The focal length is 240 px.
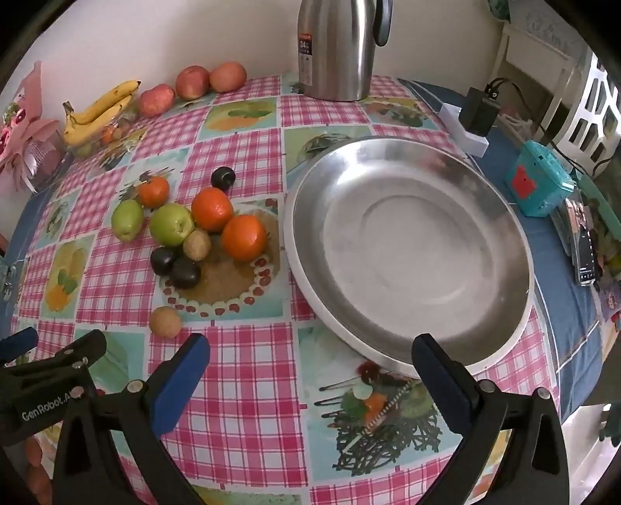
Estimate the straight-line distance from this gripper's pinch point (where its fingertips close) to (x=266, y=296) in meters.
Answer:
0.062

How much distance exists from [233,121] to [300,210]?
227mm

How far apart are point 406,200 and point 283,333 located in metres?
0.173

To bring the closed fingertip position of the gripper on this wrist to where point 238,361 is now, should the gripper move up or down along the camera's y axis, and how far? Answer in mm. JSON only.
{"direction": "down", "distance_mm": 31}

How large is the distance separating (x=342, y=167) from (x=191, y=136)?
9.26 inches

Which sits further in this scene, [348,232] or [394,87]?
[394,87]

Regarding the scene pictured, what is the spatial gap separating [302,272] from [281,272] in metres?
0.041

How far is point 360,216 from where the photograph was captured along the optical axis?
0.211 meters

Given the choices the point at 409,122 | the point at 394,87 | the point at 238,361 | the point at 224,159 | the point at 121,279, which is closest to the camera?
the point at 238,361

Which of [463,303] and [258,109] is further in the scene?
[258,109]

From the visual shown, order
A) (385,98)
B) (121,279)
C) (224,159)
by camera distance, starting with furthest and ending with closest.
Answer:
(385,98) → (224,159) → (121,279)

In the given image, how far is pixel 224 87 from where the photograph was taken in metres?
0.339

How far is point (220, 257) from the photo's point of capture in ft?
0.637

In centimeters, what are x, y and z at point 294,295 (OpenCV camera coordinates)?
(-1.1, 2.1, 18.0)

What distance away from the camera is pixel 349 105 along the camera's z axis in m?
0.311

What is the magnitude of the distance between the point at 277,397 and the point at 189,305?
3.93 inches

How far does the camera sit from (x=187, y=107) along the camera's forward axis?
0.341 meters

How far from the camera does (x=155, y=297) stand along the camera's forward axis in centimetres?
17.8

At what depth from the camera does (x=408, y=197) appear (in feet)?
0.727

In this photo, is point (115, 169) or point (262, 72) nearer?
point (115, 169)

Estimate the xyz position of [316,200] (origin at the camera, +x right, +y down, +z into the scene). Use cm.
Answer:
(0.6, -5.8, 20.2)

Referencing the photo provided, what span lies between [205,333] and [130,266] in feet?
0.382

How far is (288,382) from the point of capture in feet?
0.492

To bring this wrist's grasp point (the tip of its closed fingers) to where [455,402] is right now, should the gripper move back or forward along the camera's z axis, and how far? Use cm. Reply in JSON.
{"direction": "back", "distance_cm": 6.8}

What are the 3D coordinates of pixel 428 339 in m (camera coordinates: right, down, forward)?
(0.052, 0.032, 0.092)

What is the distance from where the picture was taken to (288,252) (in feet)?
0.518

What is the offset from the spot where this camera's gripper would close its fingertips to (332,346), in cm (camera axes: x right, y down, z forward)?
(1.5, 2.0, 3.2)
